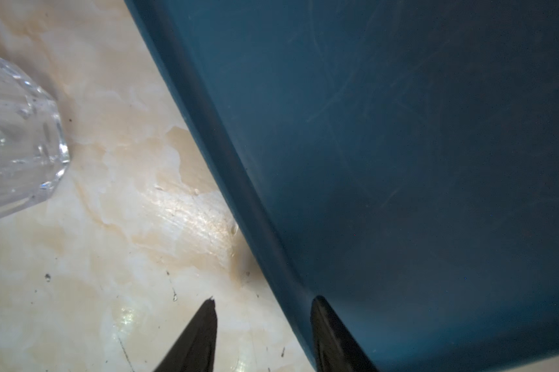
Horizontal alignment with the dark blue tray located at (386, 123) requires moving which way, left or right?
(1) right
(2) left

1

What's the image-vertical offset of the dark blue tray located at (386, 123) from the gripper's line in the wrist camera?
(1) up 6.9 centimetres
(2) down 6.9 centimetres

1

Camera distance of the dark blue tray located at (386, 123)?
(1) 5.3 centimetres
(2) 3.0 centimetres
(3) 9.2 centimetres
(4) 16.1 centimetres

3

